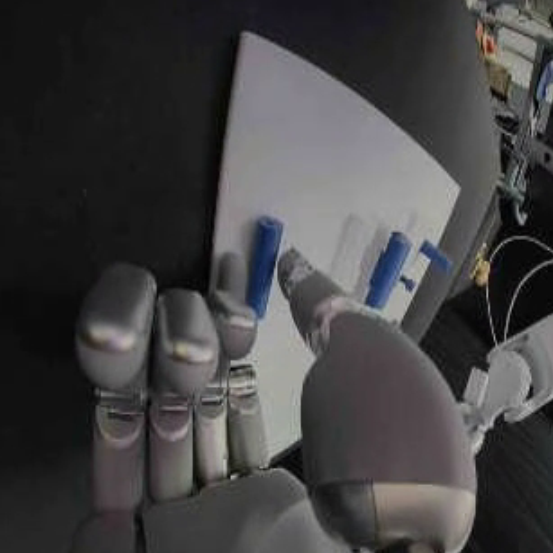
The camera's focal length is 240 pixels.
Q1. Is it pixel [179, 135] or pixel [245, 256] that's closer to the camera?
A1. pixel [179, 135]

Q2. Of pixel [164, 137] and pixel [353, 159], which lies nearer to the camera?
A2. pixel [164, 137]

Q3. what is distance between pixel [179, 135] and pixel [245, 256]
Use centimeters. Leave out the unit.
A3. 7

Q4. Tell me how far it is between pixel [164, 137] and pixel [431, 274]. Use centimeters. Leave out the unit.
A4. 48

Q5. Pixel [431, 274] further away than pixel [78, 289]? Return a boolean.
A5. True

Q6. Report the depth value at pixel [152, 78]. Use centimeters. Leave out the unit.
A6. 8

